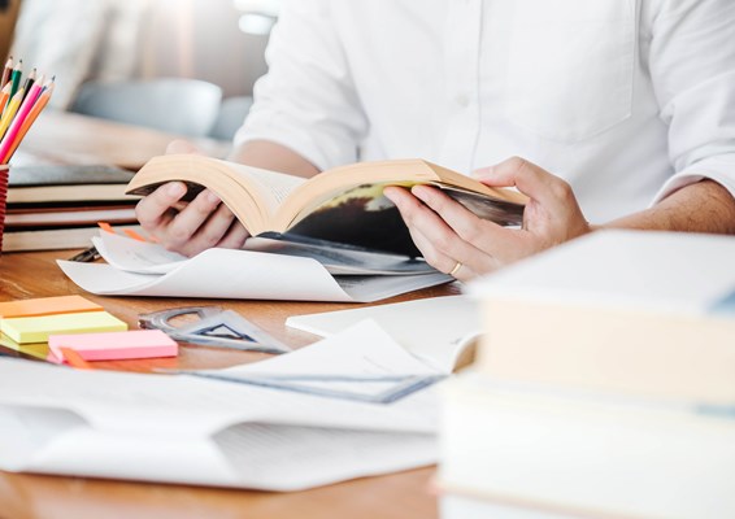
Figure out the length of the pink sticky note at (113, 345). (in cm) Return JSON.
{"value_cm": 7.7}

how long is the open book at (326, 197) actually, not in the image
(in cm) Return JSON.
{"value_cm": 27.6}

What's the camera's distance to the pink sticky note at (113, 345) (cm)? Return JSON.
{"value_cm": 100.1}

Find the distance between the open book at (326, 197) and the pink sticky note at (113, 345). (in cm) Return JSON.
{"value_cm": 21.0}

